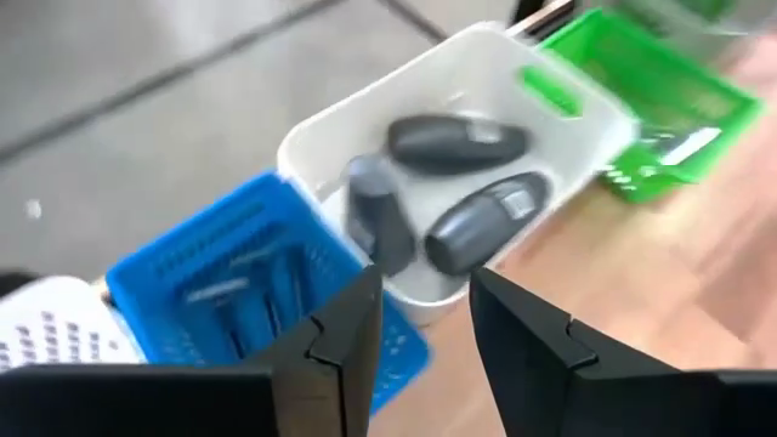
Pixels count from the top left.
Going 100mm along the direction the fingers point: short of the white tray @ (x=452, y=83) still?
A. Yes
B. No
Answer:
A
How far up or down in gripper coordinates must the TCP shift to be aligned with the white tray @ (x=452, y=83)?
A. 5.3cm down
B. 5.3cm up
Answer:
B
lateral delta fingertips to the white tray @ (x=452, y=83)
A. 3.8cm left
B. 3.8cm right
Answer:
B
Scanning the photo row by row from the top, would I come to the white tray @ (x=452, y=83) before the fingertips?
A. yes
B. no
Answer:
A
